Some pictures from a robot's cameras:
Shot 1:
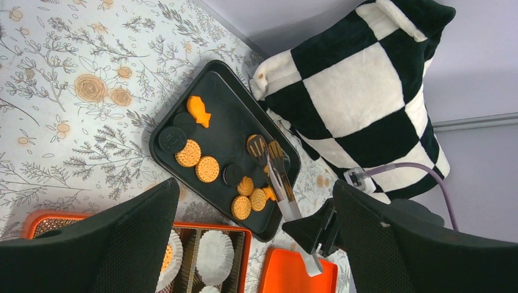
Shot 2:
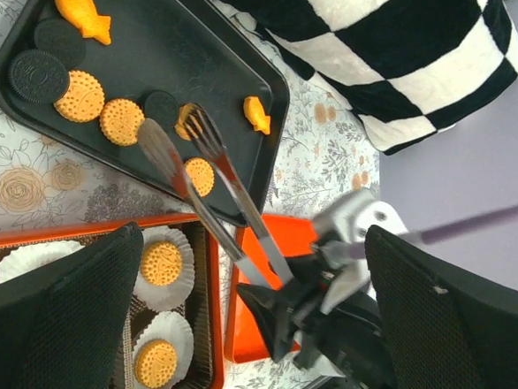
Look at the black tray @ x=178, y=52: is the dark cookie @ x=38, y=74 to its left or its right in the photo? Left.
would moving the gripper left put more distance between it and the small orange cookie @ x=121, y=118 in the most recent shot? No.
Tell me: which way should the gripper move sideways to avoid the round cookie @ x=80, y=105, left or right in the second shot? Right.
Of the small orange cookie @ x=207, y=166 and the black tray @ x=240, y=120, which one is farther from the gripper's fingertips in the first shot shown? The black tray.
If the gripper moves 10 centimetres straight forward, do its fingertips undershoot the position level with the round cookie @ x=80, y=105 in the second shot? Yes.
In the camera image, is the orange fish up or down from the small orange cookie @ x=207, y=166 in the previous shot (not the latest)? Up.
